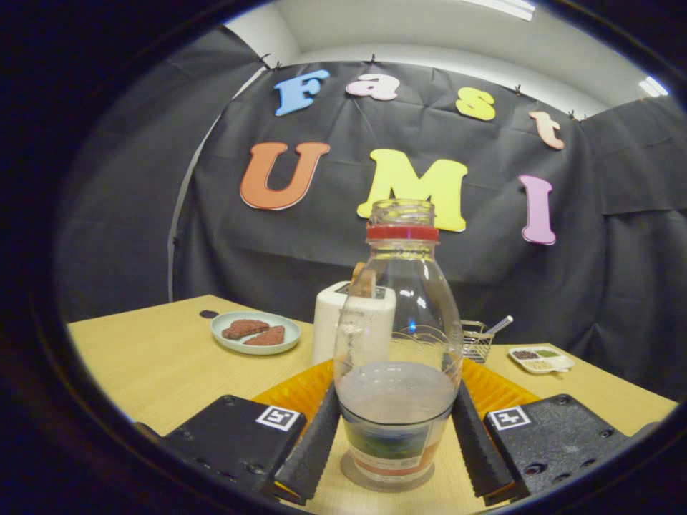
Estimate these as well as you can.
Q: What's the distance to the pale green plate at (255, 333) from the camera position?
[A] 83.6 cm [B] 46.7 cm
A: B
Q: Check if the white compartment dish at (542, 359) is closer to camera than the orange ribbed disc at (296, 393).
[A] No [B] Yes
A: A
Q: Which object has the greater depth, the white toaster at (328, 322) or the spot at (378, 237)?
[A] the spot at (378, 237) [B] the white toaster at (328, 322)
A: B
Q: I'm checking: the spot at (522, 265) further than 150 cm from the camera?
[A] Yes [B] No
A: B
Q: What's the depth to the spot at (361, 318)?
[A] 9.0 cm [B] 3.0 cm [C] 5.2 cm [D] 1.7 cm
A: A
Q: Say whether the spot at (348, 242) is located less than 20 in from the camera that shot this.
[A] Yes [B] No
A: B
